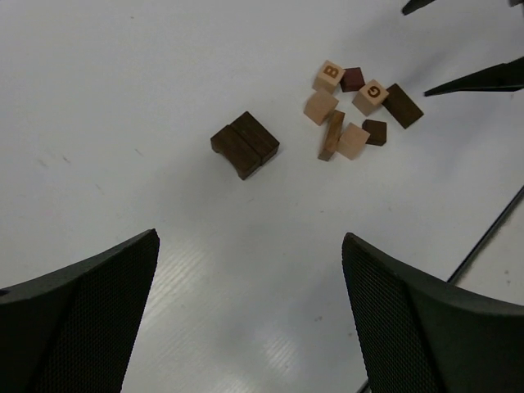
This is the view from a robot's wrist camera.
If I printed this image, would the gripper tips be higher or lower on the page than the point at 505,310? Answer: higher
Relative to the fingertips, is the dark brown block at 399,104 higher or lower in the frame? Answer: higher
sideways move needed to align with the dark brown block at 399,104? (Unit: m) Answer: 0.19 right
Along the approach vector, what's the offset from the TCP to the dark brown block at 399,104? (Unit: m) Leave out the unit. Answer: 0.30
